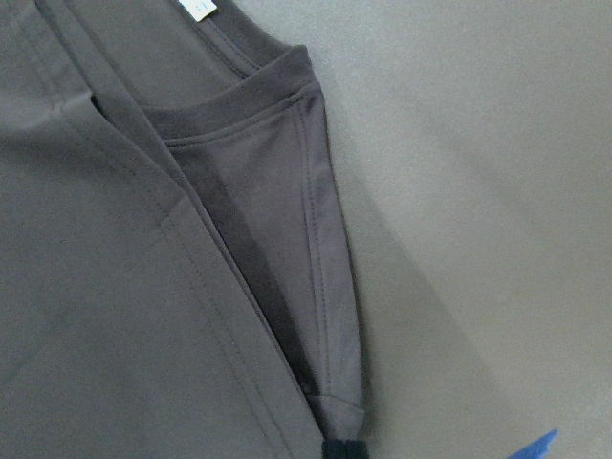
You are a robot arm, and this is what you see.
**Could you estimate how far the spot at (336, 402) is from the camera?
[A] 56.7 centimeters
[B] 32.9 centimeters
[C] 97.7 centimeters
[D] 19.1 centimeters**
[D]

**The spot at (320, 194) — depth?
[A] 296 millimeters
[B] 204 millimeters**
[B]

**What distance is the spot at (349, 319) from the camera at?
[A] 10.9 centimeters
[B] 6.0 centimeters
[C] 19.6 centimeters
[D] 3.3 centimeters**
[C]

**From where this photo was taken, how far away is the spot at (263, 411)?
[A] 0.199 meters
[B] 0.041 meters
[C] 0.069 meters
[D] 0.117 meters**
[A]

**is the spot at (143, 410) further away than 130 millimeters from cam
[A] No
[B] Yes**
[B]

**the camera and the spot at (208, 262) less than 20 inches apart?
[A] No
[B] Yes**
[B]

